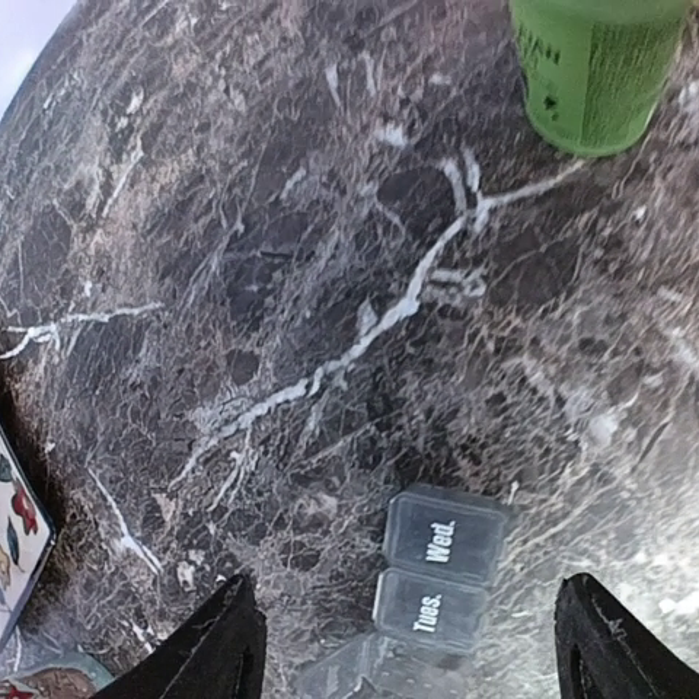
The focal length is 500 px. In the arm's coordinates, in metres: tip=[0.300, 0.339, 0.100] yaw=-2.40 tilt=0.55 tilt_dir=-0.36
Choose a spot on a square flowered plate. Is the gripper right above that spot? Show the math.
Square flowered plate: pixel (6, 535)
Spot straight below the gripper: (464, 519)
Offset right in the picture ~ -0.309 m
Offset up in the picture ~ -0.067 m
Picture right, in the arm's axes = (cos(yaw), sin(yaw)) = (cos(-2.40), sin(-2.40)) = (-0.737, -0.675)
Picture up, in the arm's axes = (-sin(yaw), cos(yaw)) = (0.675, -0.737)
Move = offset right * picture right + offset up * picture up = -0.309 * (-0.737, -0.675) + (-0.067) * (0.675, -0.737) = (0.183, 0.258) m
New position = tip + move = (0.300, 0.339) + (0.183, 0.258) = (0.483, 0.597) m
Distance to move = sqrt(0.183**2 + 0.258**2) = 0.316 m
Lined up (within 0.02 m)? 0.316 >= 0.02, so no
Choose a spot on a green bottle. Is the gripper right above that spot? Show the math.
Green bottle: pixel (594, 57)
Spot straight below the gripper: (464, 519)
Offset right in the picture ~ 0.044 m
Offset up in the picture ~ 0.124 m
Picture right, in the arm's axes = (cos(yaw), sin(yaw)) = (cos(-2.40), sin(-2.40)) = (-0.737, -0.675)
Picture up, in the arm's axes = (-sin(yaw), cos(yaw)) = (0.675, -0.737)
Move = offset right * picture right + offset up * picture up = 0.044 * (-0.737, -0.675) + 0.124 * (0.675, -0.737) = (0.051, -0.121) m
New position = tip + move = (0.300, 0.339) + (0.051, -0.121) = (0.351, 0.218) m
Distance to move = sqrt(0.051**2 + (-0.121)**2) = 0.131 m
Lined up (within 0.02 m)? 0.131 >= 0.02, so no
